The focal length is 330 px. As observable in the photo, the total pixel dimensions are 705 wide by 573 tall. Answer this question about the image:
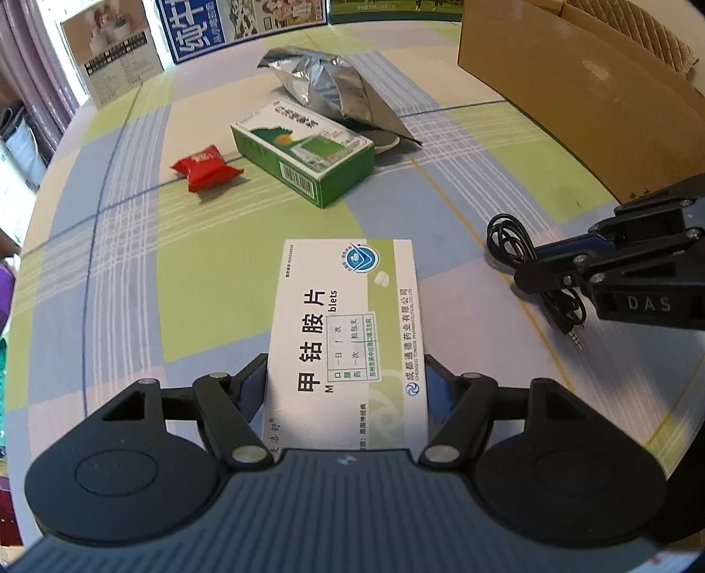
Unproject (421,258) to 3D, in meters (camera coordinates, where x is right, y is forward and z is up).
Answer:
(0.047, 0.208, 0.014)

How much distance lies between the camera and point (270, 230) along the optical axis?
0.225 metres

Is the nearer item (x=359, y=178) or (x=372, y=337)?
(x=372, y=337)

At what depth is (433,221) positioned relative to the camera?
22.3 cm

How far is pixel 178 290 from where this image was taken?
202mm

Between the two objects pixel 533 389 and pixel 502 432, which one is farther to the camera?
pixel 502 432

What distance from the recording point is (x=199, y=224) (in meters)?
0.231

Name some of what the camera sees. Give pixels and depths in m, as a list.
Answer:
- white medicine box [348,335]: 0.148 m

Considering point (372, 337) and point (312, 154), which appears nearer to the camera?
point (372, 337)

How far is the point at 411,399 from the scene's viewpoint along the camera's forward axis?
0.432ft

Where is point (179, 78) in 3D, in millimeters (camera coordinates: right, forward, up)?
(-256, 382, 309)

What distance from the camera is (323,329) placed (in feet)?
0.489

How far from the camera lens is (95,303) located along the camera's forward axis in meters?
0.198

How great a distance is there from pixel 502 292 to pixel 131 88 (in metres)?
0.589

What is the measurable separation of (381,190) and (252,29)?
444 millimetres

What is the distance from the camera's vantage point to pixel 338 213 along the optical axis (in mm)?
231

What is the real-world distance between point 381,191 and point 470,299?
0.347 feet

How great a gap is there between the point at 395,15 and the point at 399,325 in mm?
610
